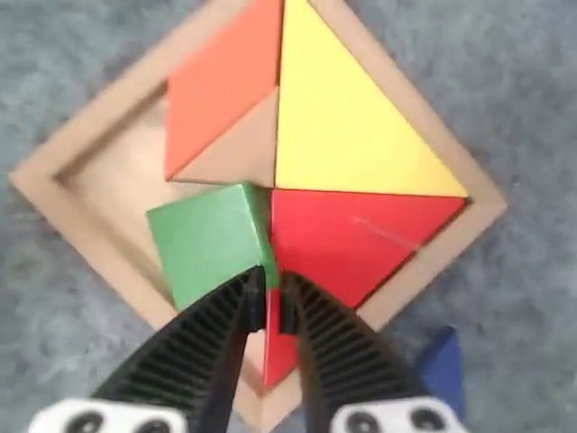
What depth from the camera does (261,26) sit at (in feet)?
0.45

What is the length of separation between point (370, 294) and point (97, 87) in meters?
0.12

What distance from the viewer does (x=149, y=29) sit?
0.467 feet

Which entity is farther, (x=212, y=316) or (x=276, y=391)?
(x=276, y=391)

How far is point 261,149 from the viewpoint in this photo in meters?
0.14

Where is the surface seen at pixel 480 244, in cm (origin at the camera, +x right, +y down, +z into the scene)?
(7.5, 1.3, 15.6)

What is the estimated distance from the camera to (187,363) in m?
0.09

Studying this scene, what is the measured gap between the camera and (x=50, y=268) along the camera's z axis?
5.64 inches

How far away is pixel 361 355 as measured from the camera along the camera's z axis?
0.09m

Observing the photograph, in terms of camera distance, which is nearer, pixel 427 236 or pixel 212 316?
pixel 212 316

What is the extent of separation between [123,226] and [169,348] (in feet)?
0.22

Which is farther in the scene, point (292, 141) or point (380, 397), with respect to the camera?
point (292, 141)

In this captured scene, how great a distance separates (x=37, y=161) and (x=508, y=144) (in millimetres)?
167

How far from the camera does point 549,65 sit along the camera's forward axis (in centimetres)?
15.5

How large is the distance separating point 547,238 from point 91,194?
0.17m

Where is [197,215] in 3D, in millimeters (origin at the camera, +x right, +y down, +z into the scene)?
(-28, 1, 134)

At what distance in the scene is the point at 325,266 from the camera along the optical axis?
0.14 metres

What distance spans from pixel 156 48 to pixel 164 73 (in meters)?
0.01

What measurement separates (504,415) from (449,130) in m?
0.11

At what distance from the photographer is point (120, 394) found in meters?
0.08

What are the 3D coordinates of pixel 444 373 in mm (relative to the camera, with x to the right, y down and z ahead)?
(58, 59, 149)
